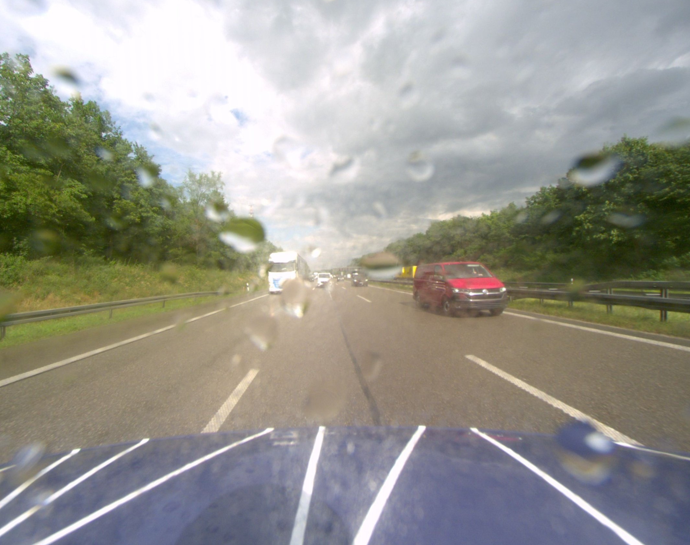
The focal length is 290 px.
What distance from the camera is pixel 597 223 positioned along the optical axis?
117 feet

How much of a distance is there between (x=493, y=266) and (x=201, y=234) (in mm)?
55639

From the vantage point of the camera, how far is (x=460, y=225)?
80.1 metres

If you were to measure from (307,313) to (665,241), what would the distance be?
4304 centimetres

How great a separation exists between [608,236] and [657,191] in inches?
211

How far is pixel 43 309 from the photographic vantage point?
11.2 m

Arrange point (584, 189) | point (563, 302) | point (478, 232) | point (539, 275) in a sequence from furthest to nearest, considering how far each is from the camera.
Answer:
point (478, 232) → point (539, 275) → point (584, 189) → point (563, 302)

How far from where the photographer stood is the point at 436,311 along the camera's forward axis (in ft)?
37.6

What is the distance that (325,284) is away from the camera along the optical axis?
125 feet

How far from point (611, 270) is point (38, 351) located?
4899 cm

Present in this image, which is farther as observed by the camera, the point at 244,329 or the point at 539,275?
the point at 539,275

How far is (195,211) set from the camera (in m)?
36.2

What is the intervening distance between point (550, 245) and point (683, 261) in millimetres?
21270

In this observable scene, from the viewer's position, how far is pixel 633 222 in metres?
36.1

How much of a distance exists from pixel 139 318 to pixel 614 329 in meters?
16.5

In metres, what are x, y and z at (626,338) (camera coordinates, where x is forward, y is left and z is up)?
(7.57, -6.66, -1.59)

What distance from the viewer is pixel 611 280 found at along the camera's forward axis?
35.2 meters

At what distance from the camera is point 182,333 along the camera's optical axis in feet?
29.1

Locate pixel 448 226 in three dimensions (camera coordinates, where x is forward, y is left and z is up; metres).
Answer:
(81.04, -26.79, 12.05)

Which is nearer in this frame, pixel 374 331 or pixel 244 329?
pixel 374 331

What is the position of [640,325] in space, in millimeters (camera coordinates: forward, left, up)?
(8082, -7434, -1357)

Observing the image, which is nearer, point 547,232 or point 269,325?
point 269,325

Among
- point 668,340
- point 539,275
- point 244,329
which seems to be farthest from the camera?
point 539,275
